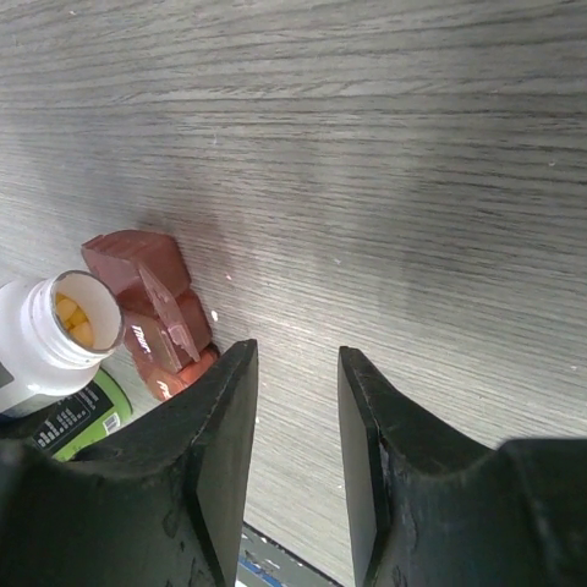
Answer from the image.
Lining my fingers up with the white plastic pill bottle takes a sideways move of 10.5 cm to the left.
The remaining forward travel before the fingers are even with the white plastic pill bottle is 1.9 cm.
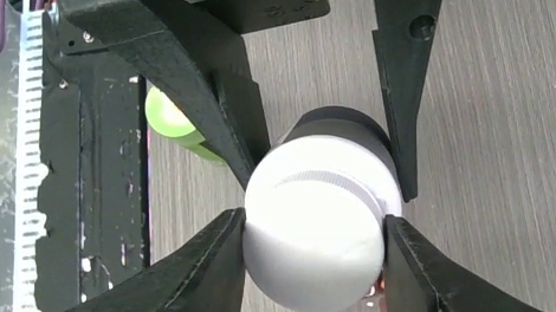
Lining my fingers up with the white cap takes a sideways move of 0.4 cm to the right.
